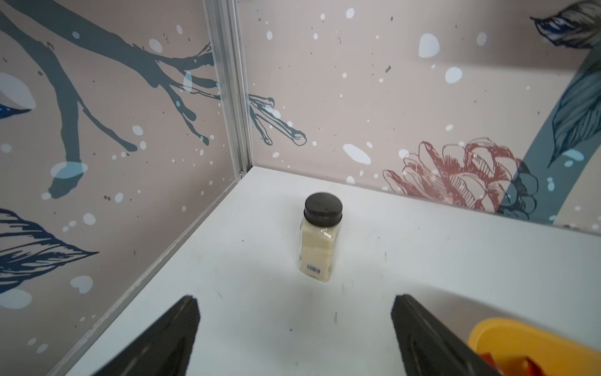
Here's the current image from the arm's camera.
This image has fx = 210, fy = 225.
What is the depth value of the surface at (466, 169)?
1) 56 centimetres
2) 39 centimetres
2
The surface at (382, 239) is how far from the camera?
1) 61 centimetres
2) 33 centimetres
2
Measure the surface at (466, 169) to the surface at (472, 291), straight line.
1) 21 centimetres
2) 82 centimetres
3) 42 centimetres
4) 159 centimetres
1
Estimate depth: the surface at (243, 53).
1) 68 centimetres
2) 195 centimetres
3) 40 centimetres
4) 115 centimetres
3
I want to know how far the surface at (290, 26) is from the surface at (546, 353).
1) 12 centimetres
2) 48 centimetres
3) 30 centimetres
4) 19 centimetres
2
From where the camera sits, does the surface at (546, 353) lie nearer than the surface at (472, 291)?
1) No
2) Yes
2
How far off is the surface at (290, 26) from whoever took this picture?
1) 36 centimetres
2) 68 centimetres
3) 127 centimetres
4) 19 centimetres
1
